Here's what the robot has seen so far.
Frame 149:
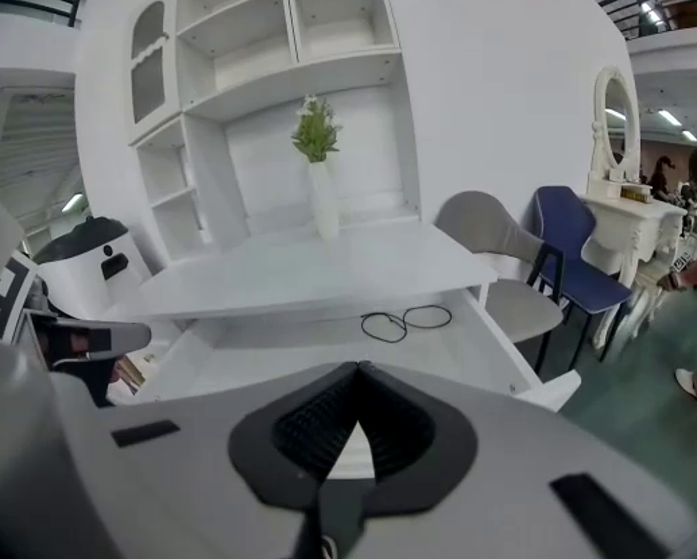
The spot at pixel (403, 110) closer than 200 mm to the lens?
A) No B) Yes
A
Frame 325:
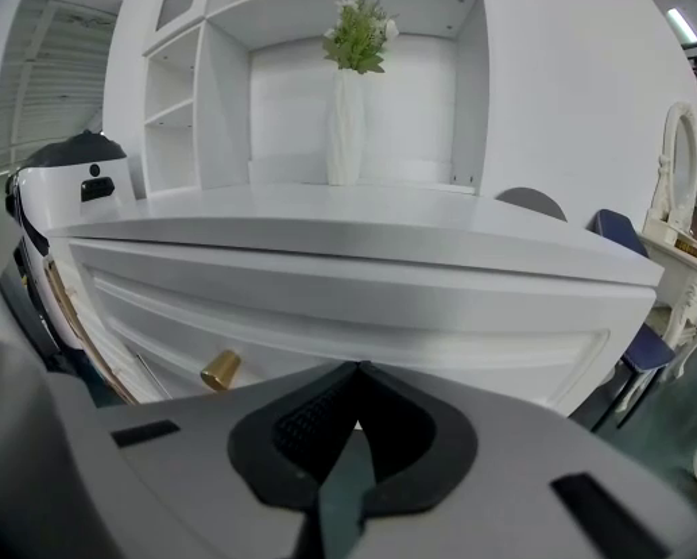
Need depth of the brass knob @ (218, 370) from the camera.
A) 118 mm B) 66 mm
A
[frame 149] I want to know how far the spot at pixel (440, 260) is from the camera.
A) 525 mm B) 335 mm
B
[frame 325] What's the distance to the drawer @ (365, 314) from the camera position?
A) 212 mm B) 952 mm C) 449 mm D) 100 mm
D
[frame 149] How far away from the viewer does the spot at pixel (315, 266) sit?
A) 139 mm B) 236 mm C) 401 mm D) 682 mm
C
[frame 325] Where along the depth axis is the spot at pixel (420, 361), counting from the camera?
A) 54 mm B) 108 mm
B
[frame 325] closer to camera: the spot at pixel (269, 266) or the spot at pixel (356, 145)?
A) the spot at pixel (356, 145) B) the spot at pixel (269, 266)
B
